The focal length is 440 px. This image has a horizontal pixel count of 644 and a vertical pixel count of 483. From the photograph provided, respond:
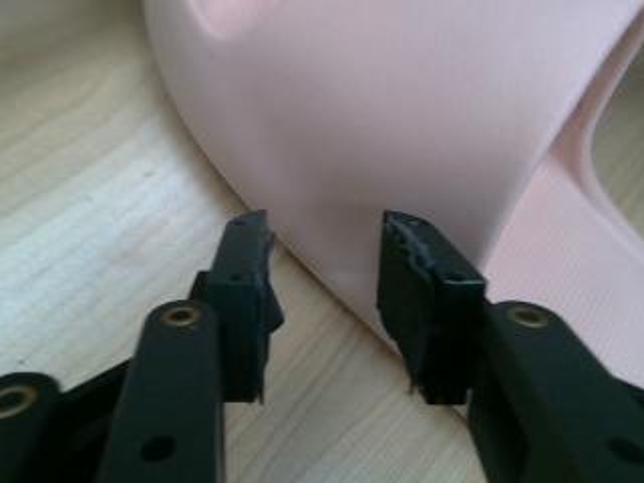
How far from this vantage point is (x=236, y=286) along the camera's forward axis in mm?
74

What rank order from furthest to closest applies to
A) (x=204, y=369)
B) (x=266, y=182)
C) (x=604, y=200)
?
(x=604, y=200) > (x=266, y=182) > (x=204, y=369)

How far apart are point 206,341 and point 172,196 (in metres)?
0.083

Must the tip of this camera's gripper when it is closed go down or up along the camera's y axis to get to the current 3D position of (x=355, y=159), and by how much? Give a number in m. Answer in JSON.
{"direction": "up", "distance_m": 0.023}

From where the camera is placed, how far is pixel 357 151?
0.111 metres

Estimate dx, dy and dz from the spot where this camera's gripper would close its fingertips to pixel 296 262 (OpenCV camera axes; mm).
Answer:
(-8, 5, 34)

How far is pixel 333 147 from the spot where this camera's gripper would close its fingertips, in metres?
0.026

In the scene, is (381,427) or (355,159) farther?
(381,427)

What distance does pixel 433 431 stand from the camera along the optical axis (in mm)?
148

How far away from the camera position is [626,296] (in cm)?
19.2

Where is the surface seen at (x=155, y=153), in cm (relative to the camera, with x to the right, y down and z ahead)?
(-5.4, -2.9, 13.8)

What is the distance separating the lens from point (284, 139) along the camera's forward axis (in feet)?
0.386

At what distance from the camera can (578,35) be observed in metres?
0.100

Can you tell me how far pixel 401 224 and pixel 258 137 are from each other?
0.169ft

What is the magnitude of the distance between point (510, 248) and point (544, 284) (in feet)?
0.064

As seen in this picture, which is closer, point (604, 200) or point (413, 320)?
point (413, 320)

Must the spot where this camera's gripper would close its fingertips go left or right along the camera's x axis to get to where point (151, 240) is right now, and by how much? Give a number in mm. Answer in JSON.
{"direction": "left", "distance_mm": 52}

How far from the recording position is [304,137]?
115 millimetres

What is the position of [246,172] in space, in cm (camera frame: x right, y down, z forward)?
(-2.3, -2.1, 13.0)

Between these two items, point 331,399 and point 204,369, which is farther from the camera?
point 331,399

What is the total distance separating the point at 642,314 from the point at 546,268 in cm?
4.7

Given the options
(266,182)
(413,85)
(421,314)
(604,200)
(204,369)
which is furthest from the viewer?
(604,200)

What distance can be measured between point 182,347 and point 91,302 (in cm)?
7.3

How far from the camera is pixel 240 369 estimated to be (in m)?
0.077

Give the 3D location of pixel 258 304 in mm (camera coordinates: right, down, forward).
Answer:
(-11, 11, 77)

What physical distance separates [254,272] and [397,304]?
0.031 m

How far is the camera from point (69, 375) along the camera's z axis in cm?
11.4
